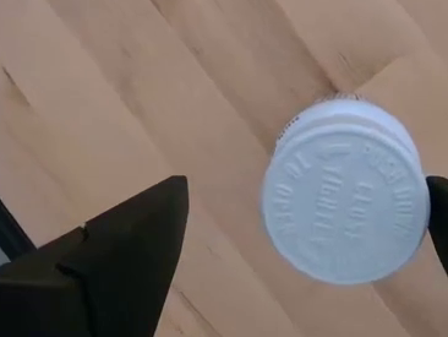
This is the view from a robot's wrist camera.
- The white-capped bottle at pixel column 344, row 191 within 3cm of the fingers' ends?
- yes
